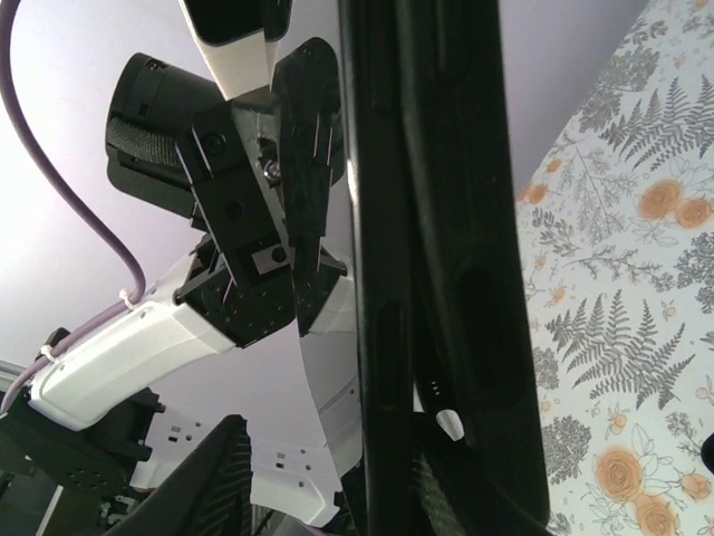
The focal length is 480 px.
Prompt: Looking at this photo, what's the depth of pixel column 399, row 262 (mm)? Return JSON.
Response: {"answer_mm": 66}

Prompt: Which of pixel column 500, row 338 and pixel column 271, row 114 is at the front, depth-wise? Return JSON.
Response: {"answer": "pixel column 500, row 338"}

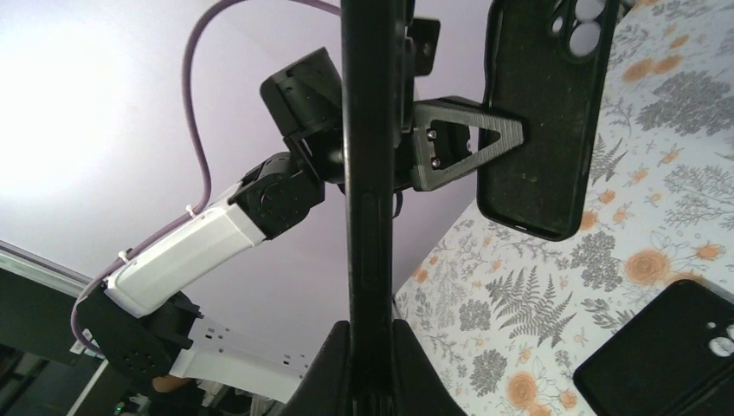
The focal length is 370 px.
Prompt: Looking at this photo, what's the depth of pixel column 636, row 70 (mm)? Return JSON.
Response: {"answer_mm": 548}

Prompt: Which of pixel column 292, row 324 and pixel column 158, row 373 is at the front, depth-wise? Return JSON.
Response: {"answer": "pixel column 158, row 373"}

